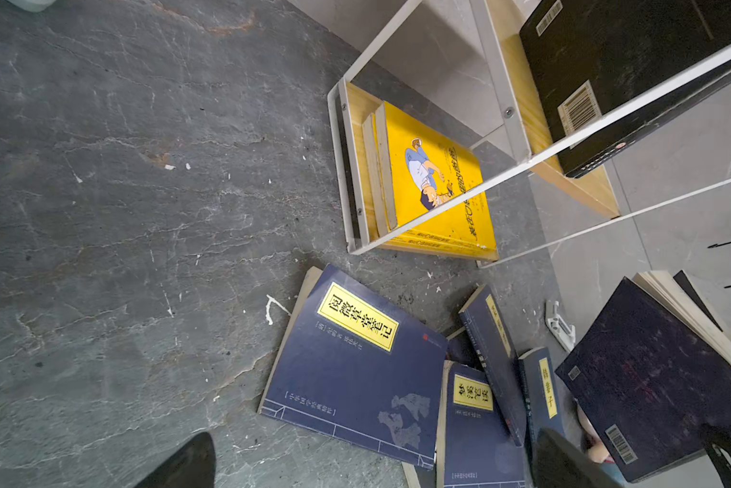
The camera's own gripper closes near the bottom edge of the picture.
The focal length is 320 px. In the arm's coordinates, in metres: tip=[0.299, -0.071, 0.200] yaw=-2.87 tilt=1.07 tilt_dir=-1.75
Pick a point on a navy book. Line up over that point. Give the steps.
Navy book: pixel (353, 386)
Going straight down, the gripper lands at: (202, 445)
Offset right in the image ≈ 0.117 m
Offset up in the image ≈ 0.044 m
Image right, in the arm's axes = (cos(yaw), sin(yaw)) = (cos(-2.87), sin(-2.87)) = (-0.963, -0.268)
Image up, in the arm's axes = (-sin(yaw), cos(yaw)) = (0.268, -0.963)
Move = offset right · image right + offset up · image up = 0.117 · (-0.963, -0.268) + 0.044 · (0.268, -0.963) = (-0.101, -0.074) m
New position = tip + move = (0.299, -0.071) + (-0.101, -0.074) = (0.198, -0.145) m
Length of the move = √((-0.101)² + (-0.074)²) = 0.125 m
Lined up before moving (within 0.02 m)? 0.125 ≥ 0.02, so no
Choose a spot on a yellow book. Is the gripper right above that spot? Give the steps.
Yellow book: pixel (429, 168)
Going straight down, the gripper lands at: (202, 445)
Offset right in the image ≈ 0.188 m
Offset up in the image ≈ 0.292 m
Image right, in the arm's axes = (cos(yaw), sin(yaw)) = (cos(-2.87), sin(-2.87)) = (-0.963, -0.268)
Image up, in the arm's axes = (-sin(yaw), cos(yaw)) = (0.268, -0.963)
Move = offset right · image right + offset up · image up = 0.188 · (-0.963, -0.268) + 0.292 · (0.268, -0.963) = (-0.103, -0.332) m
New position = tip + move = (0.299, -0.071) + (-0.103, -0.332) = (0.196, -0.403) m
Length of the move = √((-0.103)² + (-0.332)²) = 0.348 m
Lined up (within 0.02 m)? 0.348 ≥ 0.02, so no
